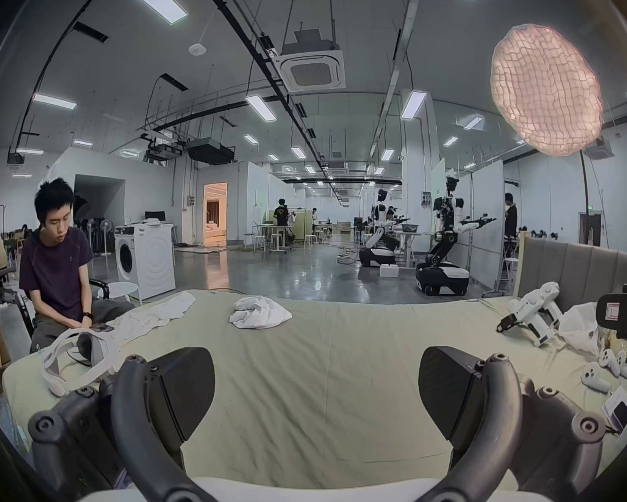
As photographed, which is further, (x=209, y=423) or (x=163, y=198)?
(x=163, y=198)

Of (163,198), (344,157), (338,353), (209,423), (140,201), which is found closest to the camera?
(209,423)

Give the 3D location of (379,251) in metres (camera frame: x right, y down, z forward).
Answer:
(1.271, 0.013, 3.991)

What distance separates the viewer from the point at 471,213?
9.378ft

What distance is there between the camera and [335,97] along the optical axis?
218.54 inches

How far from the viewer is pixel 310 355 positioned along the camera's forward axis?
0.585m

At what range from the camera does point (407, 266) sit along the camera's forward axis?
12.143 feet

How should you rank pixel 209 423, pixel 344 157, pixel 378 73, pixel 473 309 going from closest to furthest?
pixel 209 423, pixel 473 309, pixel 378 73, pixel 344 157

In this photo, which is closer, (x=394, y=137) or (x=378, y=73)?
(x=378, y=73)

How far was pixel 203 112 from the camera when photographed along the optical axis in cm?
413.6

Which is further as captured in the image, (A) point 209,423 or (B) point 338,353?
(B) point 338,353

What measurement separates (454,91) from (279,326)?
720.5cm

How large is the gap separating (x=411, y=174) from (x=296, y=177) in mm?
4149

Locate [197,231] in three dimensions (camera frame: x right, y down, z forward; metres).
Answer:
(-4.126, -0.668, 6.921)

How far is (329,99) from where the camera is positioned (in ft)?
18.502

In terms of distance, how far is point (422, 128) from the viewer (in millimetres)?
5067

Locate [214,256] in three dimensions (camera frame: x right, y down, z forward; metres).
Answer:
(-2.555, 0.138, 5.181)

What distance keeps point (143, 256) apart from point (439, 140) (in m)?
8.207

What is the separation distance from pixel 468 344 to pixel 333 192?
7.141m

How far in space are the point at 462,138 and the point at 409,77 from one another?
3.308 meters

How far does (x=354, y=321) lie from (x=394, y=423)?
502 millimetres

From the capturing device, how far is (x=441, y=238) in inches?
96.34

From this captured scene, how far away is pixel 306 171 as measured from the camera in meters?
7.742
